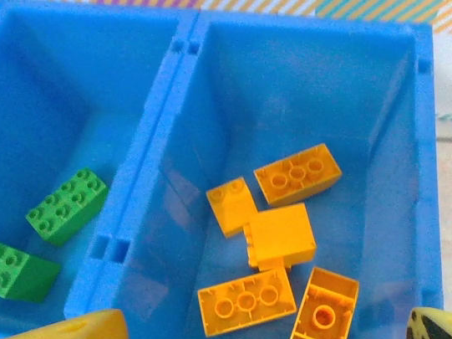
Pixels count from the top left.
Query: From the camera's view, is the small green studded plastic brick at (67, 209) to the left of my hand?
[A] No
[B] Yes
Result: [B]
Query: Assess: does a 2 in forward motion of the gripper take the fingertips past the smooth yellow-orange lego at (256, 299)?
[A] Yes
[B] No
Result: [B]
Query: Which way along the image's horizontal axis does the smooth yellow-orange lego at (256, 299) need to go to meet the small green studded plastic brick at (67, 209)? Choose left or right.
[A] right
[B] left
Result: [B]
Query: Image-space vertical direction needed to move the smooth yellow-orange lego at (256, 299) onto the small green studded plastic brick at (67, 209): up or down?
[A] down
[B] up
Result: [B]
